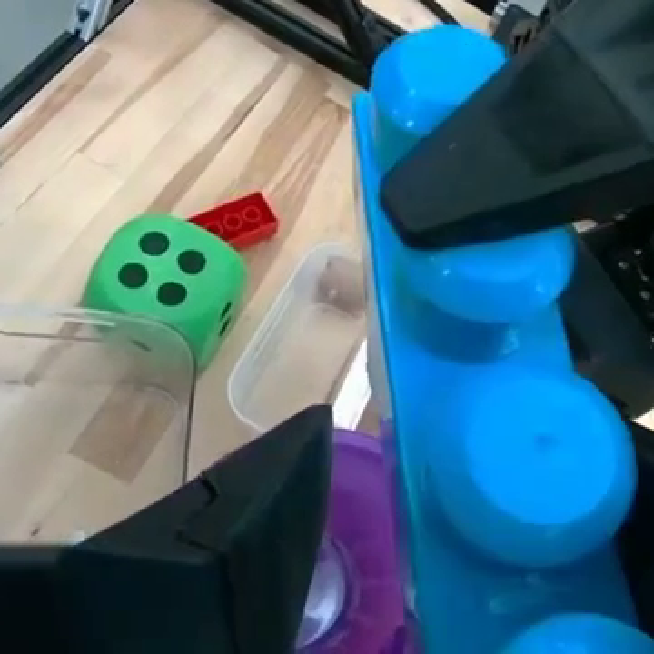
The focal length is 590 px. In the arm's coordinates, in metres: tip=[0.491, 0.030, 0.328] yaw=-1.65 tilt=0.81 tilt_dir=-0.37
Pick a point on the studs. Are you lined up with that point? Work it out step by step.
Studs: pixel (531, 436)
Where the gripper would land if it went straight down: (462, 431)
Offset right in the image ≈ -0.005 m (measured in the arm's xy plane; from this camera angle, the point appears right of the landing spot)
Offset up in the image ≈ -0.009 m
Image right, in the arm's axes = (cos(yaw), sin(yaw)) = (cos(-1.65), sin(-1.65)) = (-0.079, -0.997)
Image up, in the arm's axes = (-sin(yaw), cos(yaw)) = (0.997, -0.079)
Move = offset right * image right + offset up * image up = -0.005 * (-0.079, -0.997) + (-0.009) * (0.997, -0.079) = (-0.009, 0.006) m
New position = tip + move = (0.491, 0.030) + (-0.009, 0.006) = (0.482, 0.036) m
Distance to move = sqrt((-0.009)^2 + 0.006^2) = 0.011 m
Lined up (within 0.02 m)? 0.011 < 0.02, so yes
